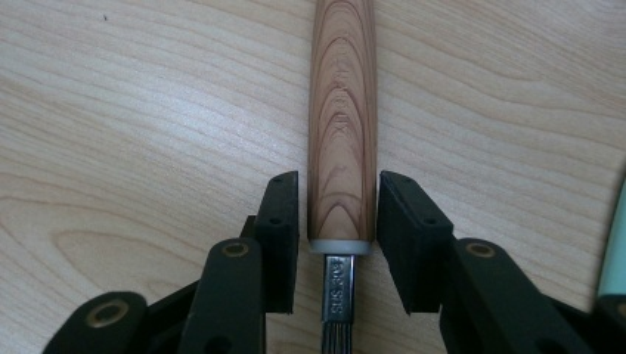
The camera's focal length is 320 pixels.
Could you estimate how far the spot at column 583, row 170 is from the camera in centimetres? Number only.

11.9

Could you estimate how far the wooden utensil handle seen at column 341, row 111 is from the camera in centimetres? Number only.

9.0

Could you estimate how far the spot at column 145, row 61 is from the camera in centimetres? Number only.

12.6

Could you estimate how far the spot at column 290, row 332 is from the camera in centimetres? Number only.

11.0

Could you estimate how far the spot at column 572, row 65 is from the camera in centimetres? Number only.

12.6

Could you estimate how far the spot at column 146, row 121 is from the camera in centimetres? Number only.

12.2

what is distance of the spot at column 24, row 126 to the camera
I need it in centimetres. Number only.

12.2

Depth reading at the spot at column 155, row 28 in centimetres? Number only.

12.8

